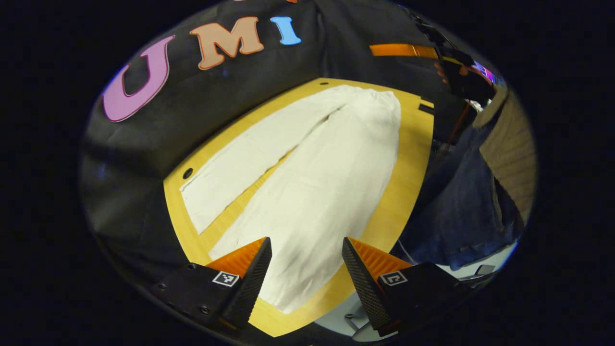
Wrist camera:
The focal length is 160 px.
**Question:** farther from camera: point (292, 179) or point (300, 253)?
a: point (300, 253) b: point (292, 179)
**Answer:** b

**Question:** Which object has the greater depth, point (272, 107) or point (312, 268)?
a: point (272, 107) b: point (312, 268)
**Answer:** a

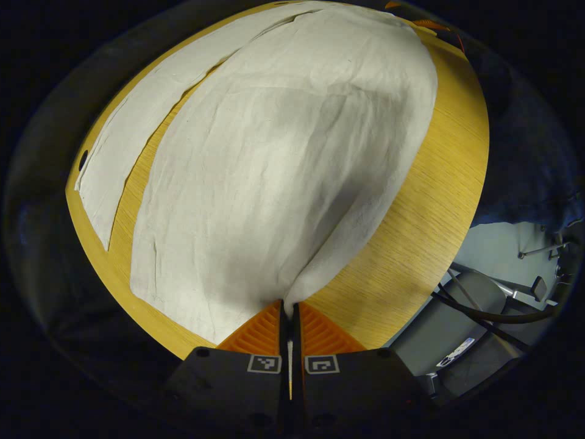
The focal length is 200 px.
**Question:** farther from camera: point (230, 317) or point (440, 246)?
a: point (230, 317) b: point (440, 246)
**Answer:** a

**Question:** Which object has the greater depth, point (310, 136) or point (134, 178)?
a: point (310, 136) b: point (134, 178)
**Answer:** b

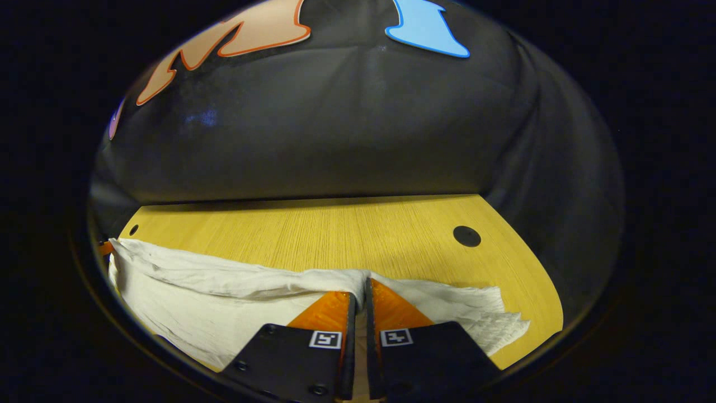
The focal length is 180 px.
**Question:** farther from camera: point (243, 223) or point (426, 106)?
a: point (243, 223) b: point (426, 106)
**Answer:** a

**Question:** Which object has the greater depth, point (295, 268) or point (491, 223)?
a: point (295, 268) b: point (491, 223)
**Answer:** b

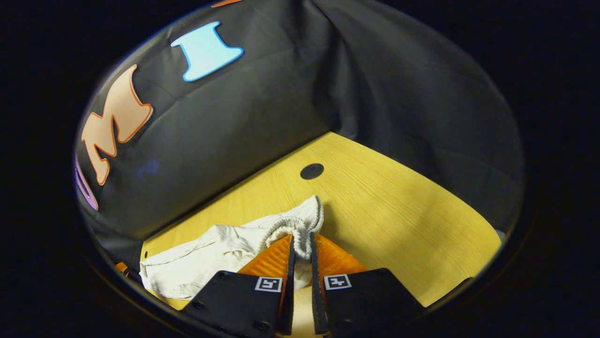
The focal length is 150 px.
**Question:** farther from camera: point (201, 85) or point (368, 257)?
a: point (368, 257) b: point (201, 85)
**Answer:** b

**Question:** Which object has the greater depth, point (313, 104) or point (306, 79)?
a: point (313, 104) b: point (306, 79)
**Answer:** a

